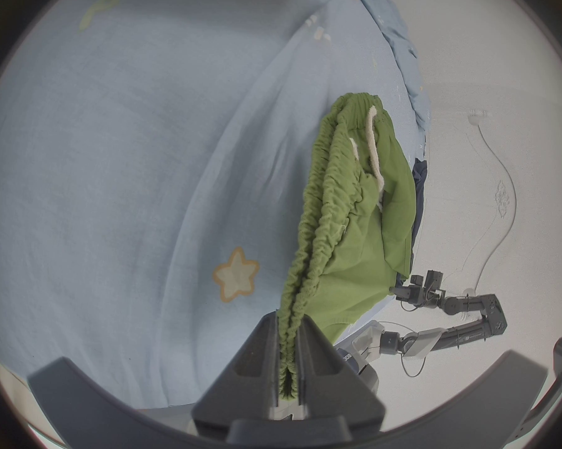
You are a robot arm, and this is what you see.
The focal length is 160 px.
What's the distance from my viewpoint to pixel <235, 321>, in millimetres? 106 millimetres
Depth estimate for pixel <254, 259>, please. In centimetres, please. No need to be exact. 11 centimetres
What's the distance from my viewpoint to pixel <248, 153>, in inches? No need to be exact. 4 inches
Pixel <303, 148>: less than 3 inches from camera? no
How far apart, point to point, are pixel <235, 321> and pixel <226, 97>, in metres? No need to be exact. 0.15 metres
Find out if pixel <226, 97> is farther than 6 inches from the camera no
